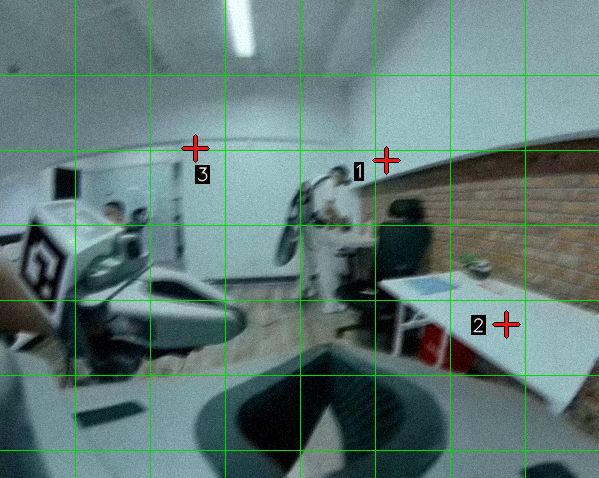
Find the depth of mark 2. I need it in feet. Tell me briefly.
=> Estimated at 1.3 feet.
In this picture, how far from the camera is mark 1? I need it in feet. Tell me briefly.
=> About 6.1 feet.
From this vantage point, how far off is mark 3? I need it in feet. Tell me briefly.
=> The camera is 9.2 feet from mark 3.
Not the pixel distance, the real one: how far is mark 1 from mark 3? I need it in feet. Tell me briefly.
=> They're about 8.6 feet apart.
